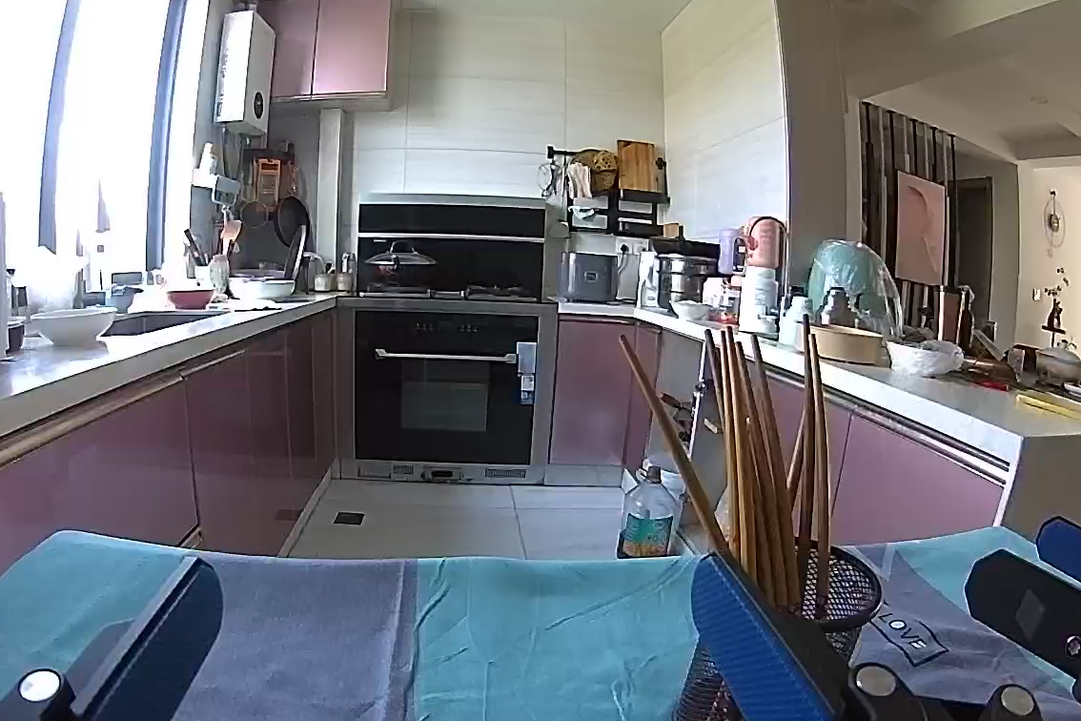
In this image, is the oven at 447,391 narrower than 0.5m? (Y/N) N
What's the z-distance of the oven at 447,391 from the camera? A rough figure will do. 2.4m
